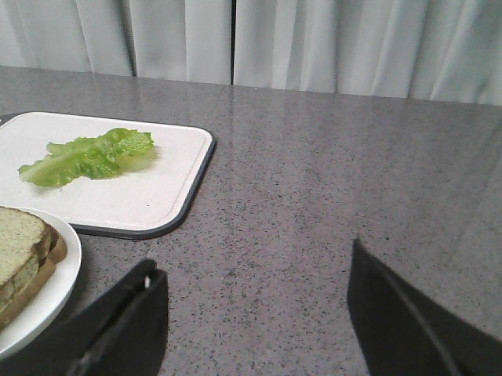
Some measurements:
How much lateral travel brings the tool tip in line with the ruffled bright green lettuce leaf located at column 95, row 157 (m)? I'd say 0.193 m to the left.
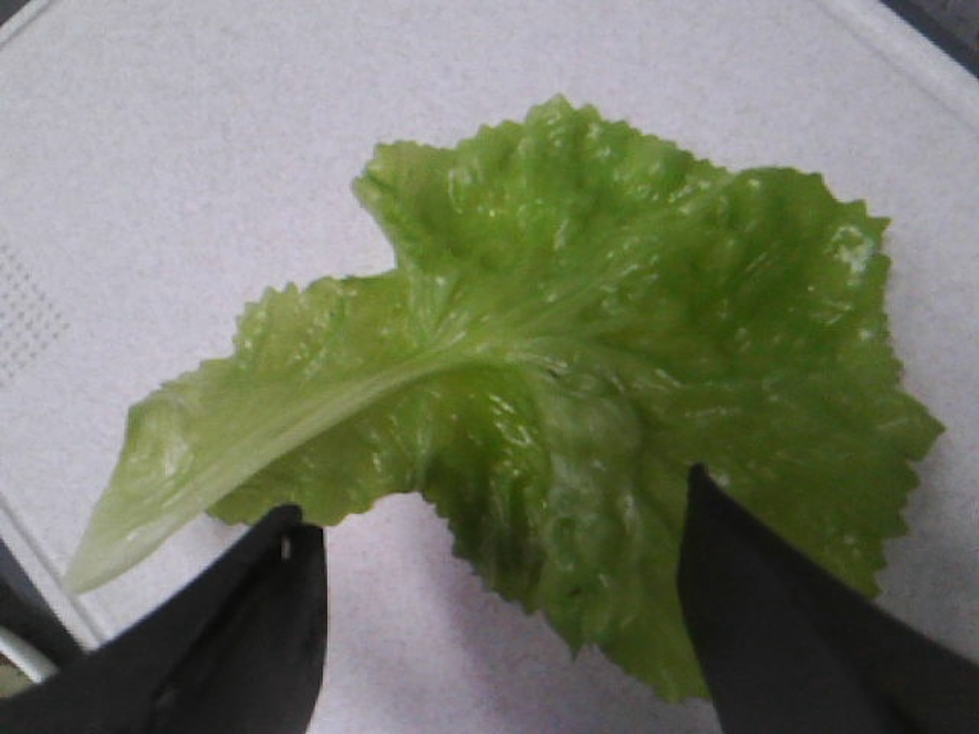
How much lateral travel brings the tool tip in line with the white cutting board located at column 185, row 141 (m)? I'd say 0.081 m to the left.
